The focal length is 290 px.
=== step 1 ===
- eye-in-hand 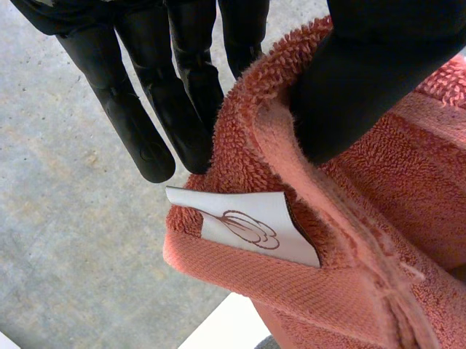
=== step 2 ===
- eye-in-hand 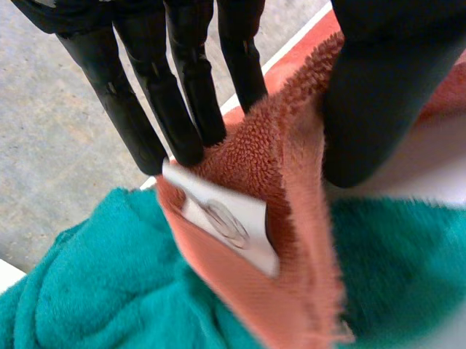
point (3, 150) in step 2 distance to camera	19.1 inches
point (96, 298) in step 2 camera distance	8.1 inches
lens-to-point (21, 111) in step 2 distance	19.0 inches
